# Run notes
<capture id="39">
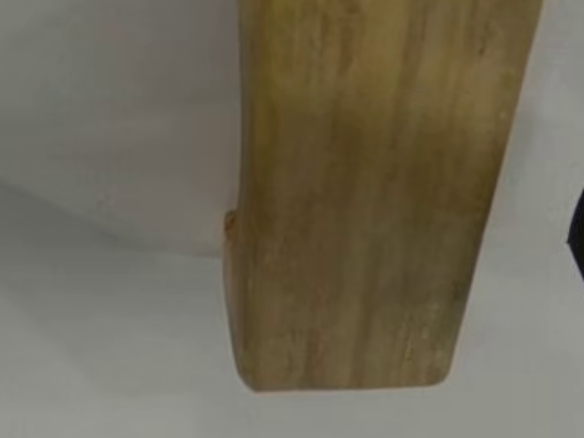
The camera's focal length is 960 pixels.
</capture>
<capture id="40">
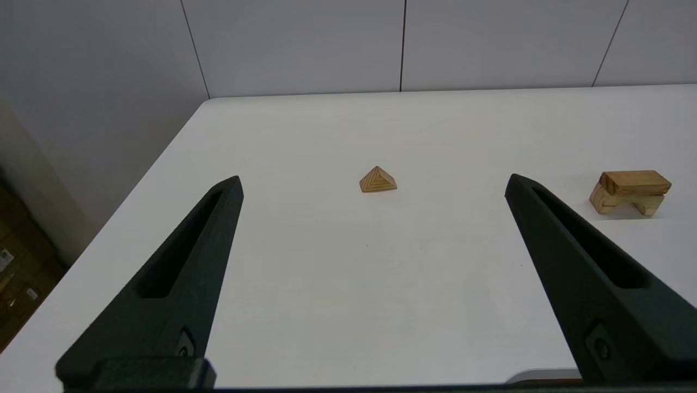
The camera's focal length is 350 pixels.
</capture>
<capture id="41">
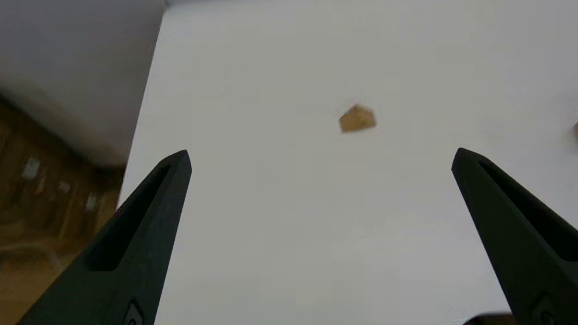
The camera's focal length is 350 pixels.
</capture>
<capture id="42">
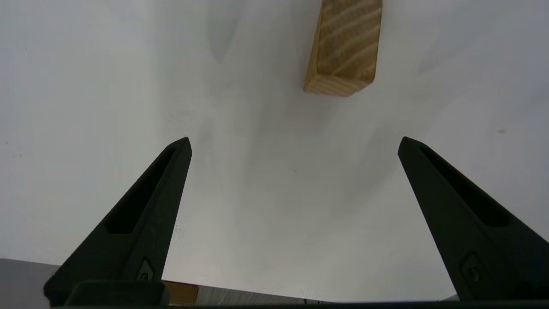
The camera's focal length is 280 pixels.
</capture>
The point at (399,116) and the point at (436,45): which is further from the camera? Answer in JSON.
{"estimate": "point at (399,116)"}

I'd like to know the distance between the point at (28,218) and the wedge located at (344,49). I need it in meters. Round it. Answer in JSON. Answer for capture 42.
{"estimate_m": 0.32}

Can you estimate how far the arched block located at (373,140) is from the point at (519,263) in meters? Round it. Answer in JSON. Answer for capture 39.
{"estimate_m": 0.07}

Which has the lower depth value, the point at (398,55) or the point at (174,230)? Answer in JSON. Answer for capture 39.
{"estimate": "point at (398,55)"}

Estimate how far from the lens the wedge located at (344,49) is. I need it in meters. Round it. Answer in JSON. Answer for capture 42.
{"estimate_m": 0.11}

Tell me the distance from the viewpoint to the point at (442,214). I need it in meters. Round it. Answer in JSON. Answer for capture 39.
{"estimate_m": 0.12}

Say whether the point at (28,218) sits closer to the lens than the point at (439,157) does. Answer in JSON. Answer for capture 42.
{"estimate": false}

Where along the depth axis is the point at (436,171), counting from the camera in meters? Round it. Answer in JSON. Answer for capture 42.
{"estimate_m": 0.10}

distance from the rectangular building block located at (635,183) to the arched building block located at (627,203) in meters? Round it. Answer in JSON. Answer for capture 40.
{"estimate_m": 0.03}

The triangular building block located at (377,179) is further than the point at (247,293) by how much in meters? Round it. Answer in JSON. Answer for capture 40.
{"estimate_m": 0.12}

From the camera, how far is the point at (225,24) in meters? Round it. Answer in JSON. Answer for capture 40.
{"estimate_m": 0.64}

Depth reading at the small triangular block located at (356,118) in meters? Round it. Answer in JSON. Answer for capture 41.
{"estimate_m": 0.46}

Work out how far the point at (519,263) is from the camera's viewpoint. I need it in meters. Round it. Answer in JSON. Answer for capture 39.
{"estimate_m": 0.17}

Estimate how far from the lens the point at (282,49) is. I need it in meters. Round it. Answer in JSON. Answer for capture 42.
{"estimate_m": 0.13}

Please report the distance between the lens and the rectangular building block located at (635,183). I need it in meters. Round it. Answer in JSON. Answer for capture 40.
{"estimate_m": 0.39}

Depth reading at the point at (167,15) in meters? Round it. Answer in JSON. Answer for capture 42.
{"estimate_m": 0.12}

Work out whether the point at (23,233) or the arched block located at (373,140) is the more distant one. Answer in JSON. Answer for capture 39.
{"estimate": "point at (23,233)"}

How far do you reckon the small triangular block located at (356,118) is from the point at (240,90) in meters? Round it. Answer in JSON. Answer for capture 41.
{"estimate_m": 0.19}

